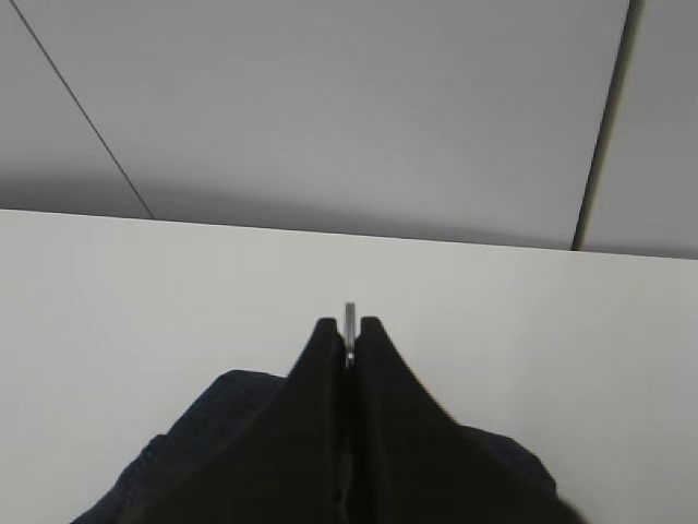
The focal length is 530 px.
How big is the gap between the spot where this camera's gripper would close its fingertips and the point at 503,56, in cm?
25.2

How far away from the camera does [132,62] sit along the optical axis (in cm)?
40.3

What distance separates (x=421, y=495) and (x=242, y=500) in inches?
0.77

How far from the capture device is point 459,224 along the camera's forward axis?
1.430ft

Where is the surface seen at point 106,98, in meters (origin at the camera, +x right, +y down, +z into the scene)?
(-0.201, -0.117, 0.441)

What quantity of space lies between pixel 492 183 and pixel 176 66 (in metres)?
0.247

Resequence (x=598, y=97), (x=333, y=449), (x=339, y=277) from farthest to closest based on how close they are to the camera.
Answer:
(x=339, y=277)
(x=598, y=97)
(x=333, y=449)

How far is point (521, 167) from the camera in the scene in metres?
0.374

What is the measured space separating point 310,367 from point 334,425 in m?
0.016

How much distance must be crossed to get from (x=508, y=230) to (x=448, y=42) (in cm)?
16.8

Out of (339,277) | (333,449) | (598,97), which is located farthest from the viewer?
(339,277)

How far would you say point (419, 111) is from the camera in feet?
1.188

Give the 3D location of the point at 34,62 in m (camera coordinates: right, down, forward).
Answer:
(-0.254, -0.144, 0.432)

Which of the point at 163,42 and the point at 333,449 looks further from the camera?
the point at 163,42

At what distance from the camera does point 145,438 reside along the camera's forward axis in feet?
1.171

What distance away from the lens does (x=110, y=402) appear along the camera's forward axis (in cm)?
37.8

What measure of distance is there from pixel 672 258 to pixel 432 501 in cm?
40.6

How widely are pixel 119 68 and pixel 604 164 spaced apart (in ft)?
1.169

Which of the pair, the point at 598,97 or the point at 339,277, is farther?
the point at 339,277

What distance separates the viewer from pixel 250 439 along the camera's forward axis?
7.3 cm

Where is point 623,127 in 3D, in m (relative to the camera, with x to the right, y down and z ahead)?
(0.164, -0.070, 0.326)

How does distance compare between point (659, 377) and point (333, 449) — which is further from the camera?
point (659, 377)

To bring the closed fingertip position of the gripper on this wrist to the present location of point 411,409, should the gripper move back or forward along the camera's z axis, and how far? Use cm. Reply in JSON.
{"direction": "back", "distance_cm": 4.0}

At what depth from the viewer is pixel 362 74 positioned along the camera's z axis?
0.352m

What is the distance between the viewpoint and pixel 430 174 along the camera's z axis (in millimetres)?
403

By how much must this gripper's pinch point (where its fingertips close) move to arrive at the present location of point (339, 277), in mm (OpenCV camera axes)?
(-8, 2, 295)

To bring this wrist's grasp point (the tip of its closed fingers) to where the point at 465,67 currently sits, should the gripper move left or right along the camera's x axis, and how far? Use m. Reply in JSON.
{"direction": "right", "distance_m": 0.070}
